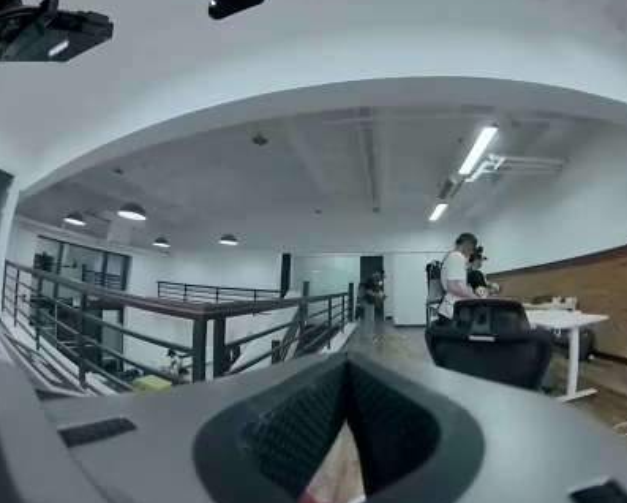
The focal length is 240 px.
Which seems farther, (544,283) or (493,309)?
(544,283)

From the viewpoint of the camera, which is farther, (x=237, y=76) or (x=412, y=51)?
(x=237, y=76)

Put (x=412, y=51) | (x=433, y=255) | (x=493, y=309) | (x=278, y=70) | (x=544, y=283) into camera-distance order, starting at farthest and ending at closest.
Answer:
(x=433, y=255) > (x=544, y=283) > (x=278, y=70) > (x=412, y=51) > (x=493, y=309)

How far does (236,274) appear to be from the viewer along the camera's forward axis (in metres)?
5.92

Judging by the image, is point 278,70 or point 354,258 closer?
point 278,70

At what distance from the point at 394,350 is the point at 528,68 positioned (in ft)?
13.15

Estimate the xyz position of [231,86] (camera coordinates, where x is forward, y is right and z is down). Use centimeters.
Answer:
(122.5, -52.7, -98.1)

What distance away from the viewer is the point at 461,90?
2.991 ft

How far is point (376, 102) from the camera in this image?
3.631 ft

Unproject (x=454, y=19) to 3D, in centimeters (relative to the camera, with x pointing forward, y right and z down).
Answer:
(90.0, 82.4, -142.3)

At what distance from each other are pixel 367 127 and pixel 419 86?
7.269 feet

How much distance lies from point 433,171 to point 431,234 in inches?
76.88

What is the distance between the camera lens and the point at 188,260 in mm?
6217

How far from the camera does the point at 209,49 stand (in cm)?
141.2

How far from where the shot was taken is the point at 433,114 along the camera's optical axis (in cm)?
241.9

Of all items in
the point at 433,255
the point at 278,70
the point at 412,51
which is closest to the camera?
the point at 412,51

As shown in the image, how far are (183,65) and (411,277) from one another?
224.54 inches

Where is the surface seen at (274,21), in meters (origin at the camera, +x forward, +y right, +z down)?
(1.273, -0.346, -1.640)

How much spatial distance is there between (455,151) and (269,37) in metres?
3.29

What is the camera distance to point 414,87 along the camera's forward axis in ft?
3.16

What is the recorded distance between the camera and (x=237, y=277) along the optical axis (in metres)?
5.90

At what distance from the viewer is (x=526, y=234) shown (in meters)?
3.20

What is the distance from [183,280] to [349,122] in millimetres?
5708
